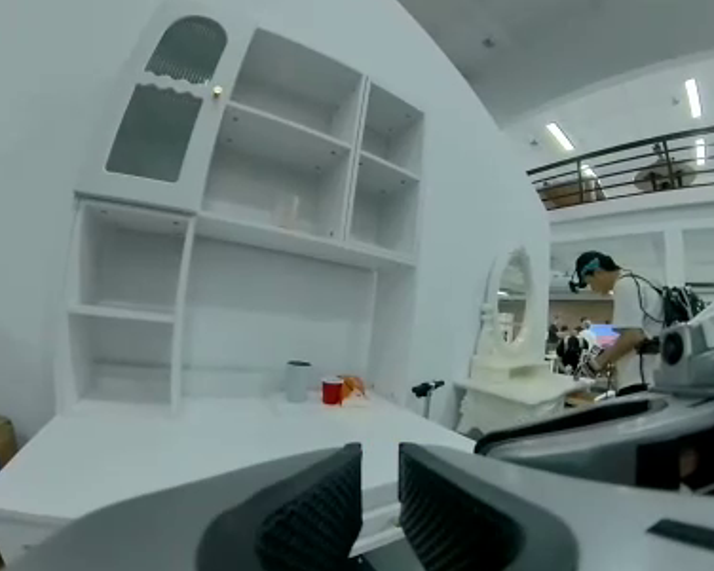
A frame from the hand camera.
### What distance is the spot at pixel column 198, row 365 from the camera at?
83.5 cm

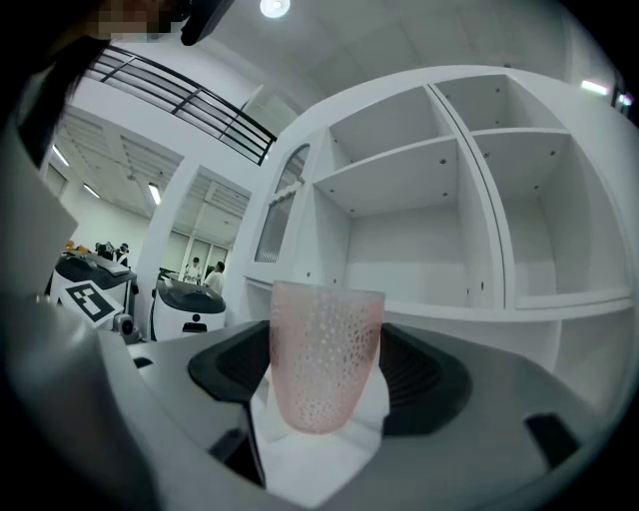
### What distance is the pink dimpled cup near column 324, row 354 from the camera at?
6.6 cm

